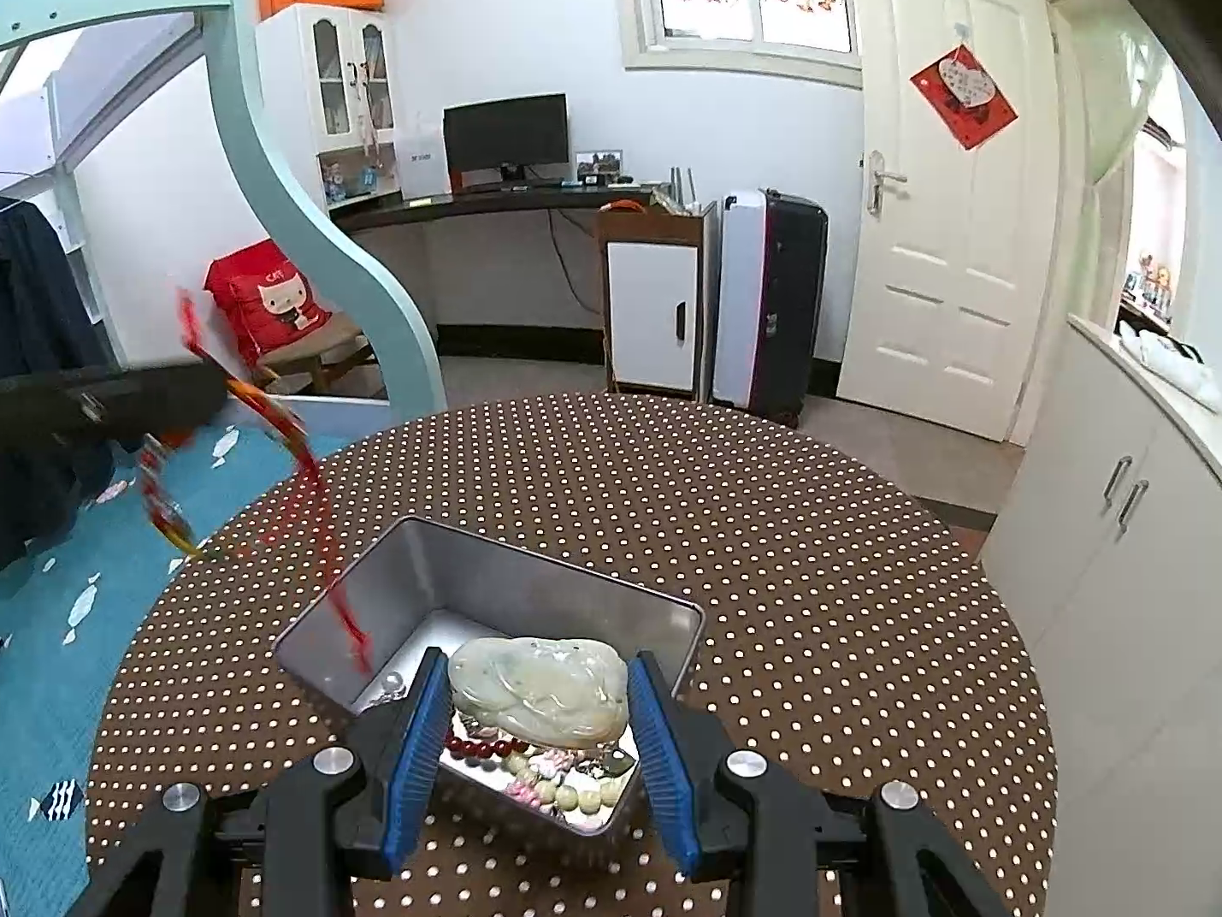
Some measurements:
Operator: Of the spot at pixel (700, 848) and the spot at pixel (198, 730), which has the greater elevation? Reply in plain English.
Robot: Of the spot at pixel (700, 848) and the spot at pixel (198, 730), the spot at pixel (700, 848) is higher.
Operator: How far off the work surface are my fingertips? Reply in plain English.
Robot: To bring its tips level with the work surface, the hand must descend 4.0 in.
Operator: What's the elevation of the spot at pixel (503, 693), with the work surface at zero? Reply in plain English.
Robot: The spot at pixel (503, 693) is 4.4 in above the work surface.
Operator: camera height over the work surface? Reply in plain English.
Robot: The camera is 8.3 in above the work surface.
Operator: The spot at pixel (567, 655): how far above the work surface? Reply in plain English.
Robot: Relative to the work surface, the height of the spot at pixel (567, 655) is 4.4 in.
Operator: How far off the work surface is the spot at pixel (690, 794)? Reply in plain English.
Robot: The spot at pixel (690, 794) is 5.2 in above the work surface.
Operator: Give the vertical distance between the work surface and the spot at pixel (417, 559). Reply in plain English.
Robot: The spot at pixel (417, 559) is 1.7 in above the work surface.
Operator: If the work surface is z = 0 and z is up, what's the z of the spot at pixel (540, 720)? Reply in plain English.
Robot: Relative to the work surface, the height of the spot at pixel (540, 720) is 4.3 in.
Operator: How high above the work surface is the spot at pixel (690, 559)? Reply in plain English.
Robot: The spot at pixel (690, 559) is 0.0 in above the work surface.
